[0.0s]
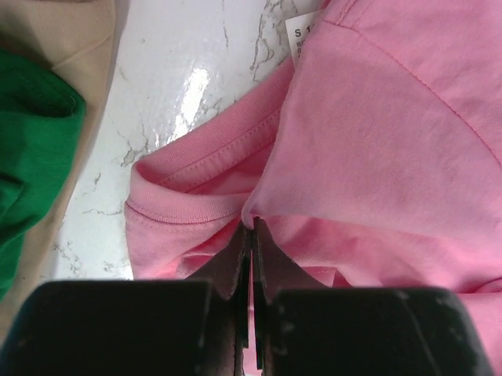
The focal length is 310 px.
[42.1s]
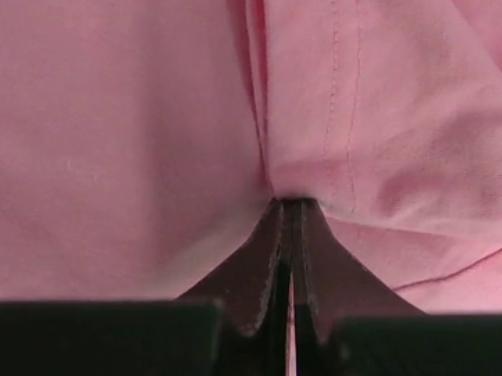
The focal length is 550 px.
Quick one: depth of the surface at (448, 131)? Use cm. about 13.8 centimetres
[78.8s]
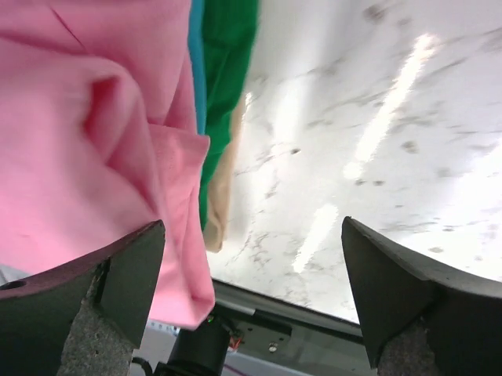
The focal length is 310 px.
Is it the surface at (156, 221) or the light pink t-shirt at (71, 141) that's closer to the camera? the light pink t-shirt at (71, 141)
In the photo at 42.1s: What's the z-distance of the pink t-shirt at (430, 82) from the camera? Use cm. about 13.3 centimetres
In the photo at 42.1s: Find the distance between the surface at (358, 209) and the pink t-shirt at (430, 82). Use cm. about 3.8 centimetres
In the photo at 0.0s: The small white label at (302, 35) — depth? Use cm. about 13.0 centimetres
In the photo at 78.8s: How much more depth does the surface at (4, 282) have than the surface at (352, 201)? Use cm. about 19.4 centimetres
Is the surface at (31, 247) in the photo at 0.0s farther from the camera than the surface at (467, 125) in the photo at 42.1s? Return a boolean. true
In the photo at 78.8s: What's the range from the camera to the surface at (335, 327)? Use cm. about 35.0 centimetres
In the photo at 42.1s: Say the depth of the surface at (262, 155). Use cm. about 14.3 centimetres
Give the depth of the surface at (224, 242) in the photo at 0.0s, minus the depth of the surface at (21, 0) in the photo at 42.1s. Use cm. 2.8 centimetres
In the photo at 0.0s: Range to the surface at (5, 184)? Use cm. about 12.2 centimetres
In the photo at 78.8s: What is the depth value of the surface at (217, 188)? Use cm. about 24.8 centimetres
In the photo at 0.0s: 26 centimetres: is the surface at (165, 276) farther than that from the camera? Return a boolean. false
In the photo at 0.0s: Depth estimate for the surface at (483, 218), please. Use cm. about 14.3 centimetres
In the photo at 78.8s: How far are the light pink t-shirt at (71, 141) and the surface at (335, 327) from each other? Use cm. about 33.4 centimetres
